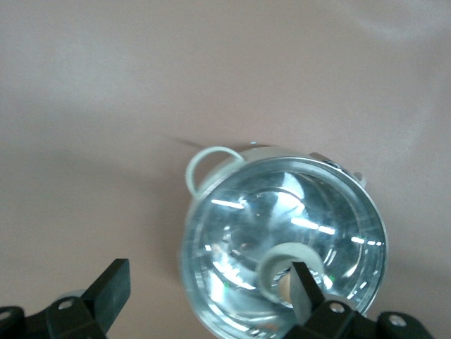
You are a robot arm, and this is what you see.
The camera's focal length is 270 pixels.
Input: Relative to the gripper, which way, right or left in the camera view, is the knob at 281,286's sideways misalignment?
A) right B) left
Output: A) right
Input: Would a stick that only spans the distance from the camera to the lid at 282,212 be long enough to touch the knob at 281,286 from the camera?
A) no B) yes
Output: B) yes
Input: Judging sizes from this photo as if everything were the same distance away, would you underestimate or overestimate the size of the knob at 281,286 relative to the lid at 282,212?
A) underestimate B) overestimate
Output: B) overestimate
